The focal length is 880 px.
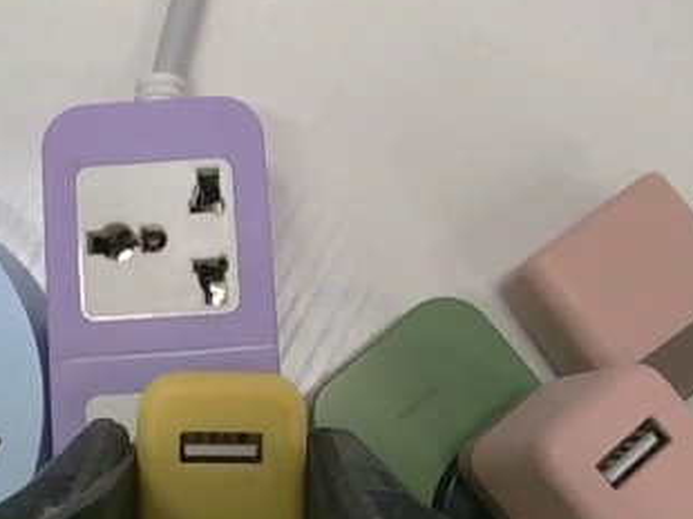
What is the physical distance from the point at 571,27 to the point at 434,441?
117 millimetres

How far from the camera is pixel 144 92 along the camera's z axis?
0.684ft

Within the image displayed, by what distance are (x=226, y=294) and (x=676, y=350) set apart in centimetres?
9.7

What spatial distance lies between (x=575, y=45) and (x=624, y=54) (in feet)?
0.042

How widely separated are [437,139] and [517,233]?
1.21 inches

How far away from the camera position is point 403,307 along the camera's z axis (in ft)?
0.717

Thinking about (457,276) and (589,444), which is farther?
(457,276)

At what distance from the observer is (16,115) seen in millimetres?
217

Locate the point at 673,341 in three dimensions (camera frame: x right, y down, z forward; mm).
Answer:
(70, 18, 198)

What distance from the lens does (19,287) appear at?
18.5 cm

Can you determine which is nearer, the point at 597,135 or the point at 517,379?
the point at 517,379

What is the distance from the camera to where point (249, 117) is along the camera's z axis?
19.3cm

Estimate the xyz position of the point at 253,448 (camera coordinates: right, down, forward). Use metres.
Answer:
(-0.014, 0.028, 0.129)

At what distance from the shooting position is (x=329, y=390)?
0.184 metres

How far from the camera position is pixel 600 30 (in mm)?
239

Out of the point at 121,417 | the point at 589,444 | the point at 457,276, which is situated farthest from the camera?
the point at 457,276

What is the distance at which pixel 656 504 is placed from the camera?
0.455ft

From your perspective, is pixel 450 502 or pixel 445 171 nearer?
pixel 450 502

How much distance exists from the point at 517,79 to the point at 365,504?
0.154m

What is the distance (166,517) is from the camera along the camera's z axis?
12.6 centimetres

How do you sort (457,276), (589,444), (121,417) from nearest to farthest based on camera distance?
(589,444) → (121,417) → (457,276)

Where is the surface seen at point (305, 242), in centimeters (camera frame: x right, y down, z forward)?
(-1.1, -0.4, 21.9)

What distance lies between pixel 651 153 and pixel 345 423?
109 millimetres
